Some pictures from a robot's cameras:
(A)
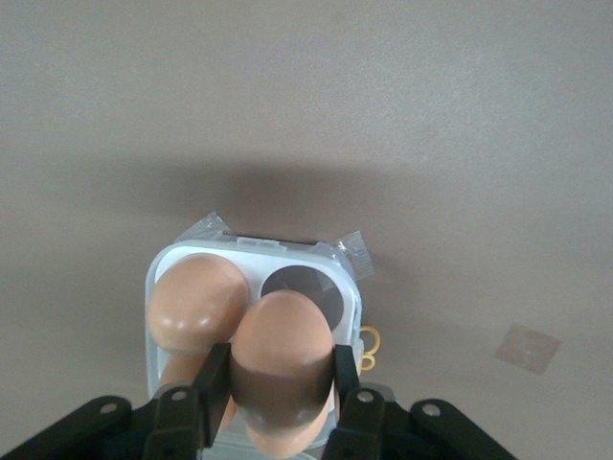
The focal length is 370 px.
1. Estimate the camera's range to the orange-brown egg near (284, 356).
0.138 m from the camera.
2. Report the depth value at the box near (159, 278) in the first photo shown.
I'd estimate 0.161 m.
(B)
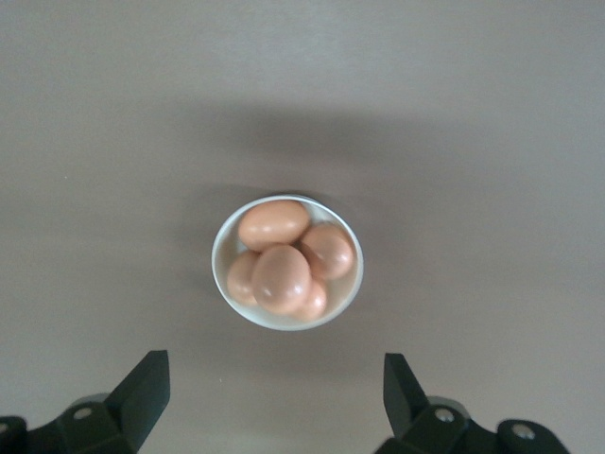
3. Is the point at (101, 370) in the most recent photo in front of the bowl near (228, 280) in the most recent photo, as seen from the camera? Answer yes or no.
No
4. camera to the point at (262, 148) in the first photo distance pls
Roughly 0.191 m.
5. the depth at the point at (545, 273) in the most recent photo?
Approximately 0.337 m.
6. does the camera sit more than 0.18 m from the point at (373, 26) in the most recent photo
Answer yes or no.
Yes
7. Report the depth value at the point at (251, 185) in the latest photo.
It's 0.311 m away.
